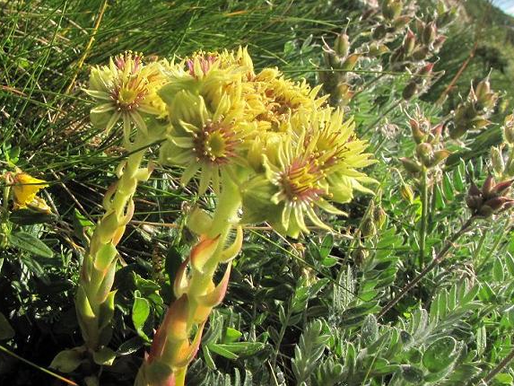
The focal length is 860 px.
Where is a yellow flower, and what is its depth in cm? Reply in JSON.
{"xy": [306, 171], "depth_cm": 19.9}
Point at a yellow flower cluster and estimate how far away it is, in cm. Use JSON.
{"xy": [237, 133], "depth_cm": 20.2}
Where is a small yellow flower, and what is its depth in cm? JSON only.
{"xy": [205, 138], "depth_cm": 20.3}
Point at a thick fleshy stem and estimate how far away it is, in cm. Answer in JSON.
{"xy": [180, 330], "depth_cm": 21.1}
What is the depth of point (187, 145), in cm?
20.4
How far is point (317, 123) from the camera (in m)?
0.21
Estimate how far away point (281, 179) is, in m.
0.20
